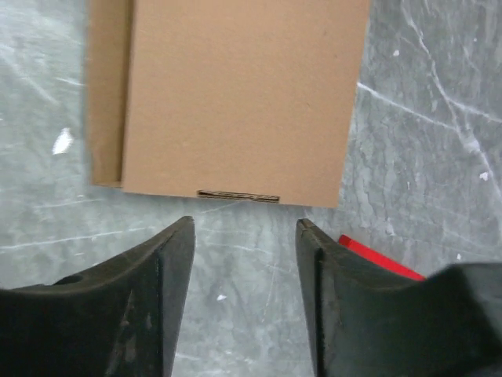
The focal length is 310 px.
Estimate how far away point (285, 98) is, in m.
0.18
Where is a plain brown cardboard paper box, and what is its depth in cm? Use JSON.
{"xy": [239, 100], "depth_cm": 17.3}
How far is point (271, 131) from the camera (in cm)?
18.1
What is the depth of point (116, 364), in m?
0.07
